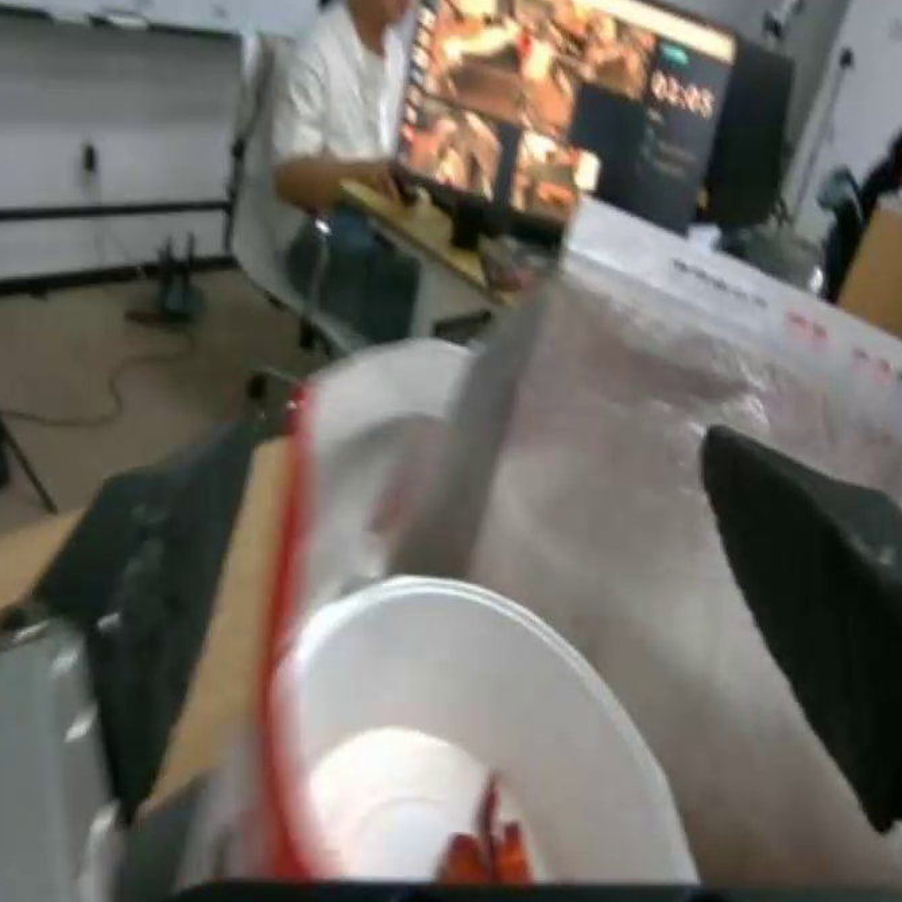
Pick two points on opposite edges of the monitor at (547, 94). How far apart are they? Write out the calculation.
Actual size ≈ 62.0 cm
Edges: (409, 60), (714, 137)
Size in the image = √((714 − 409)² + (137 − 60)²) = 315 px
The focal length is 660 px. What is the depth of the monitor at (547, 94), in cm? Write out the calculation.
Depth = focal length × actual size / size in the image = 660 × 62.0 / 315 = 129.9 cm
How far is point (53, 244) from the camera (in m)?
2.66
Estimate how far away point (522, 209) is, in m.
1.33
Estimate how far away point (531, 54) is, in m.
1.28
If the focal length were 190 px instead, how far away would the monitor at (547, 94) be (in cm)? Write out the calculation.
Depth = focal length × actual size / size in the image = 190 × 62.0 / 315 = 37.4 cm
